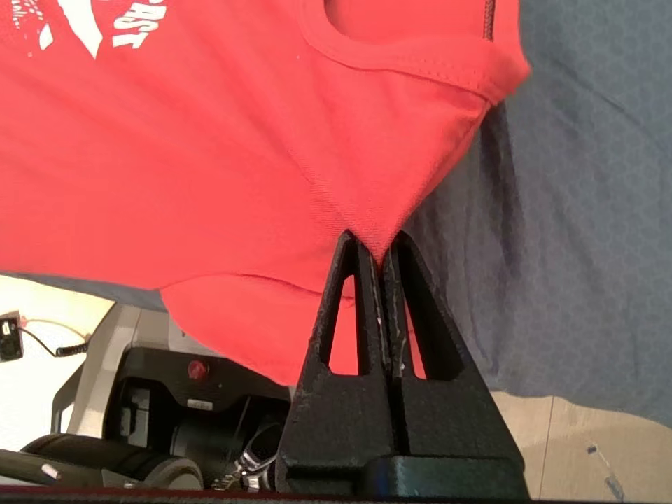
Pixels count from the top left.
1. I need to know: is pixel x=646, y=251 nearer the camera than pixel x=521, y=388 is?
Yes
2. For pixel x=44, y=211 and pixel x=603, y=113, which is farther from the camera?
Pixel x=44, y=211
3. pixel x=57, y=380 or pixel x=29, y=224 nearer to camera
Pixel x=29, y=224
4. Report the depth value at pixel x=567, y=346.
Around 233 millimeters
